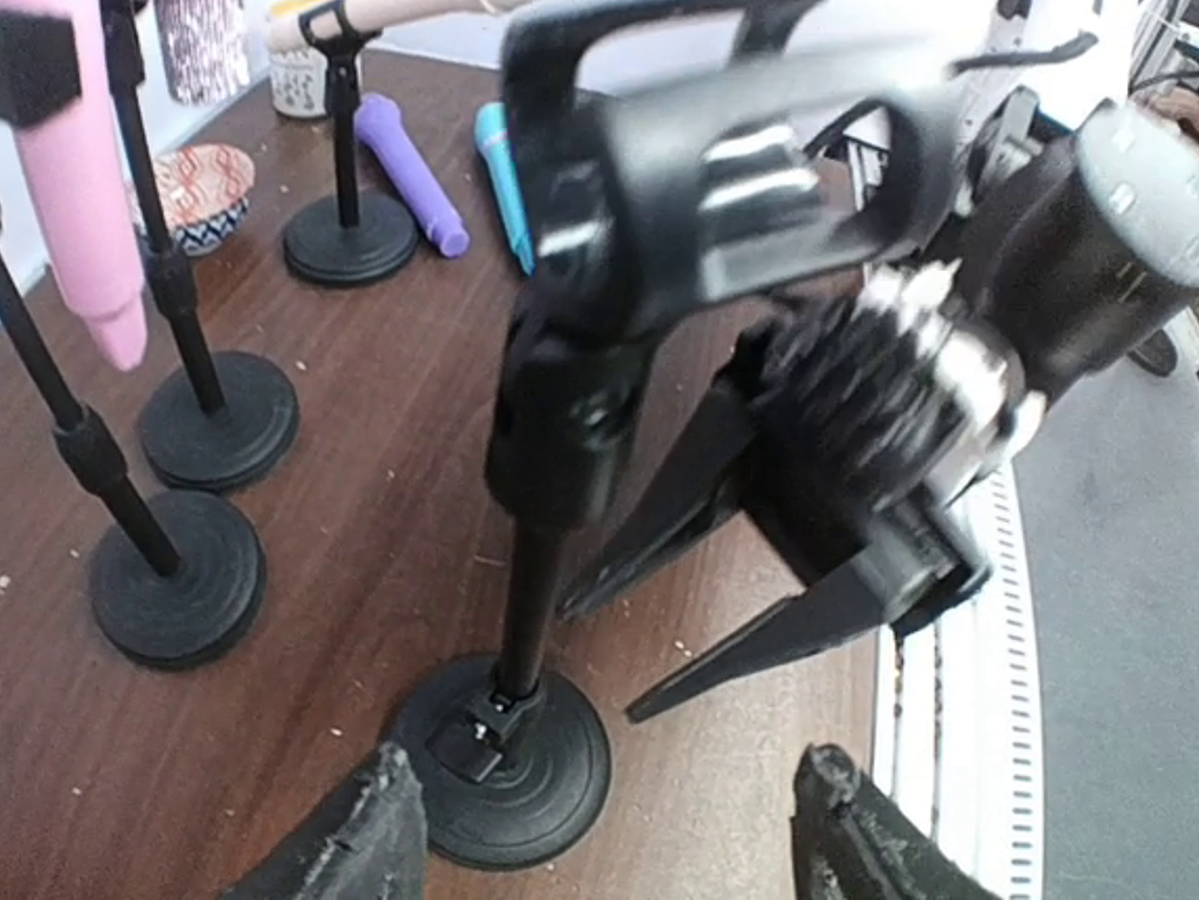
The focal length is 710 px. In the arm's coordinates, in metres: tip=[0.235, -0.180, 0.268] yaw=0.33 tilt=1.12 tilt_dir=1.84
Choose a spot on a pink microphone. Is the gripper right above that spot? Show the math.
Pink microphone: pixel (95, 280)
Going straight down, the gripper lands at: (534, 868)
Error right in the picture: about -0.166 m
Error up in the picture: about 0.134 m
Picture right, in the arm's axes = (cos(yaw), sin(yaw)) = (cos(0.33), sin(0.33)) = (0.946, 0.324)
Picture up, in the arm's axes = (-sin(yaw), cos(yaw)) = (-0.324, 0.946)
Move = error right * picture right + error up * picture up = -0.166 * (0.946, 0.324) + 0.134 * (-0.324, 0.946) = (-0.200, 0.073) m
Goal = tip + move = (0.235, -0.180) + (-0.200, 0.073) = (0.035, -0.107) m
Length of the move = sqrt((-0.200)^2 + 0.073^2) = 0.213 m
Lined up (within 0.02 m)? 0.213 >= 0.02, so no
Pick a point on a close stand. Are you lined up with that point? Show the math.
Close stand: pixel (179, 565)
Going straight down, the gripper lands at: (534, 868)
Error right in the picture: about -0.205 m
Error up in the picture: about 0.129 m
Picture right, in the arm's axes = (cos(yaw), sin(yaw)) = (cos(0.33), sin(0.33)) = (0.946, 0.324)
Picture up, in the arm's axes = (-sin(yaw), cos(yaw)) = (-0.324, 0.946)
Move = error right * picture right + error up * picture up = -0.205 * (0.946, 0.324) + 0.129 * (-0.324, 0.946) = (-0.236, 0.056) m
Goal = tip + move = (0.235, -0.180) + (-0.236, 0.056) = (-0.001, -0.124) m
Length of the move = sqrt((-0.236)^2 + 0.056^2) = 0.243 m
Lined up (within 0.02 m)? 0.243 >= 0.02, so no
